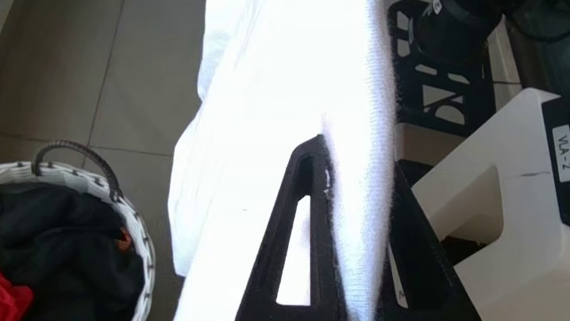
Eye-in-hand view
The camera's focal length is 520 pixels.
Input: Compute the depth of the white housing near x=523, y=231 in camera coordinates.
Output: about 0.33 meters
Input: Compute the depth of the small white sticker near x=564, y=153 in camera coordinates.
Output: about 0.31 meters
Input: Compute the depth of the spot at x=20, y=98 in camera coordinates.
Output: about 1.25 meters
